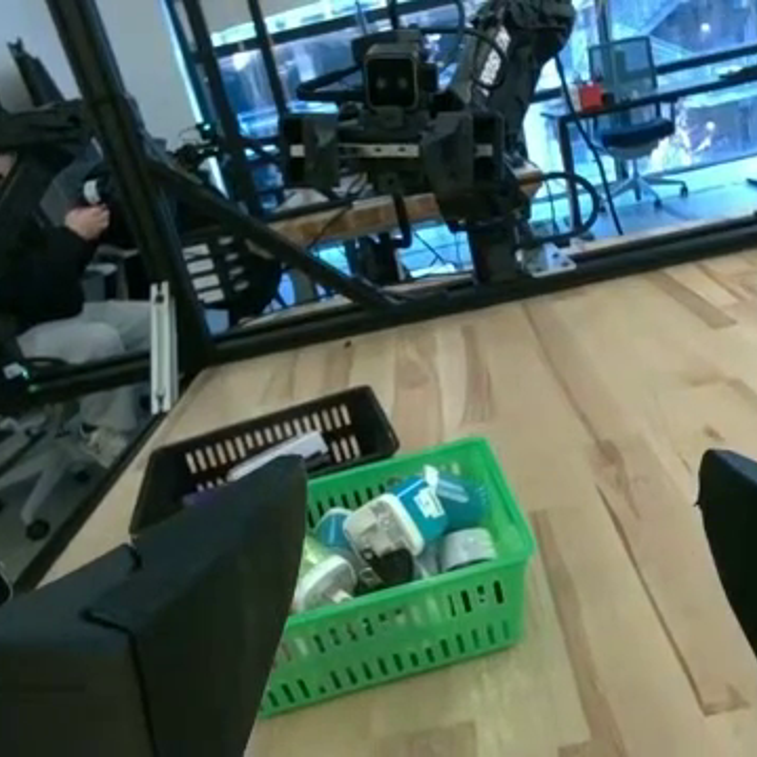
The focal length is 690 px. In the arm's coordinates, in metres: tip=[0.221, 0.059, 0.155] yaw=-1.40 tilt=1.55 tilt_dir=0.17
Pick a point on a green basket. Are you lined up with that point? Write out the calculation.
Green basket: at (356, 644)
Spot straight below the gripper: below the image
Error right in the image ≈ -0.089 m
Error up in the image ≈ 0.132 m
Image right, in the arm's axes = (cos(yaw), sin(yaw)) = (cos(-1.40), sin(-1.40)) = (0.170, -0.985)
Image up, in the arm's axes = (-sin(yaw), cos(yaw)) = (0.985, 0.170)
Move = error right × image right + error up × image up = -0.089 × (0.170, -0.985) + 0.132 × (0.985, 0.170) = (0.115, 0.110) m
Target = tip + move = (0.221, 0.059) + (0.115, 0.110) = (0.336, 0.169) m
Distance to move = √(0.115² + 0.110²) = 0.159 m
Lined up (within 0.02 m)? 0.159 ≥ 0.02, so no
